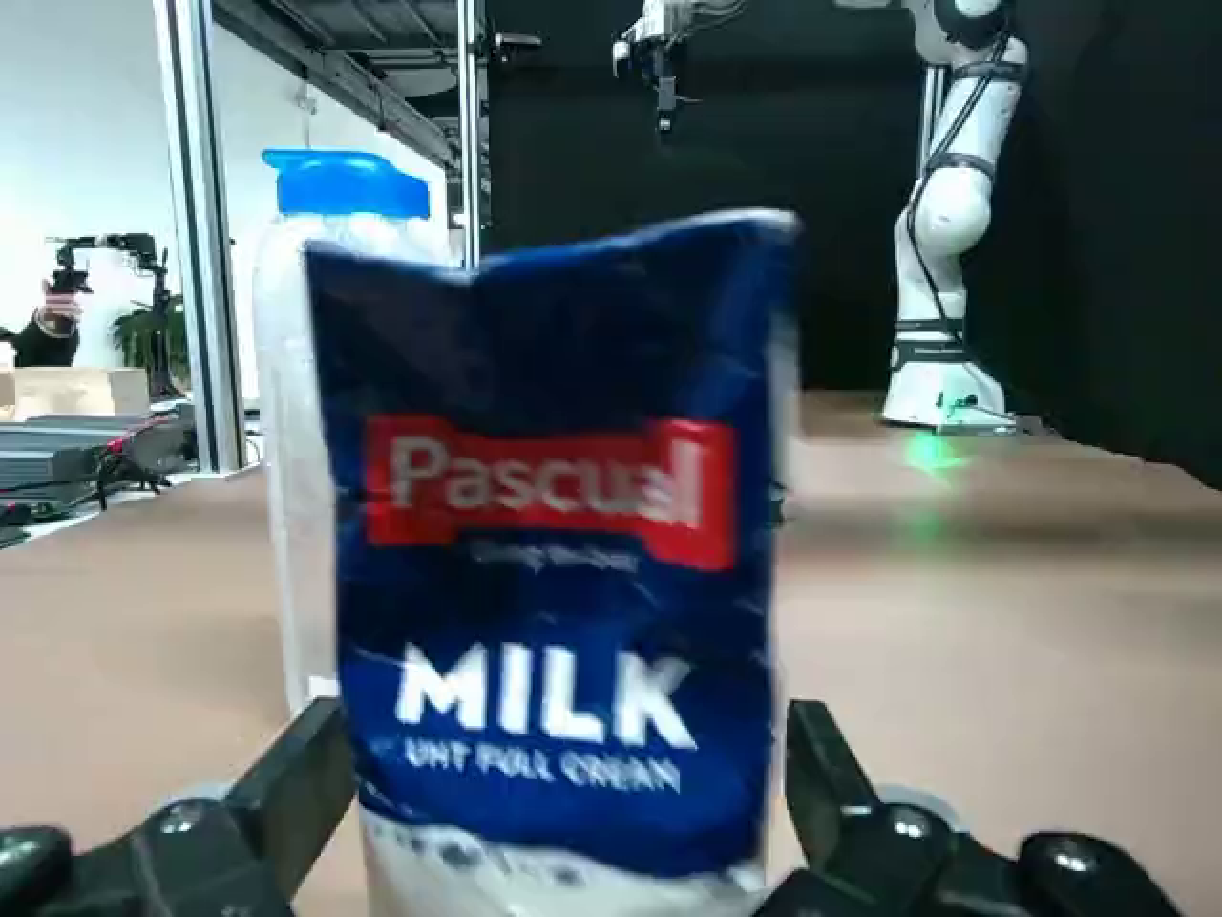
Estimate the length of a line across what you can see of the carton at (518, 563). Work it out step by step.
Physical size ≈ 6.8 cm
Endpoints: (335, 563), (772, 563)
Size in pixels = 772 − 335 = 437 px
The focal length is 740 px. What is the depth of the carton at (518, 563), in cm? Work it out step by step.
Depth = focal length × physical size / size in pixels = 740 × 6.8 / 437 = 11.5 cm
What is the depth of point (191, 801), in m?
0.100
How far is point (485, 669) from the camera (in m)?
0.117
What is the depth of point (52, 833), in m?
0.095
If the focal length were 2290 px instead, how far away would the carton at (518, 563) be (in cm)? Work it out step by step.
Depth = focal length × physical size / size in pixels = 2290 × 6.8 / 437 = 35.6 cm
